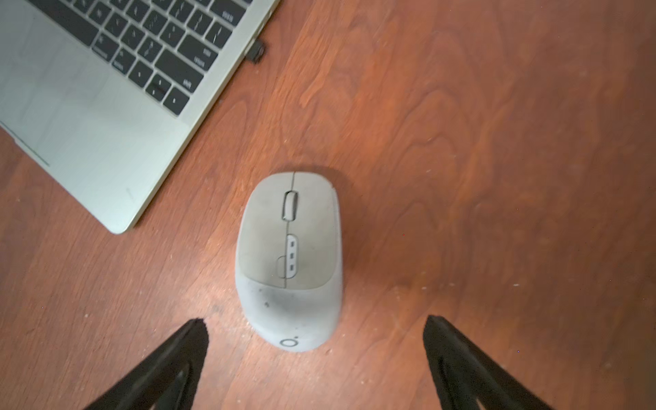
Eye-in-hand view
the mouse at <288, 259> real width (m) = 0.061
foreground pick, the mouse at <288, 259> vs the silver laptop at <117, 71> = mouse
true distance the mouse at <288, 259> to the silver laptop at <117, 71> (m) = 0.196
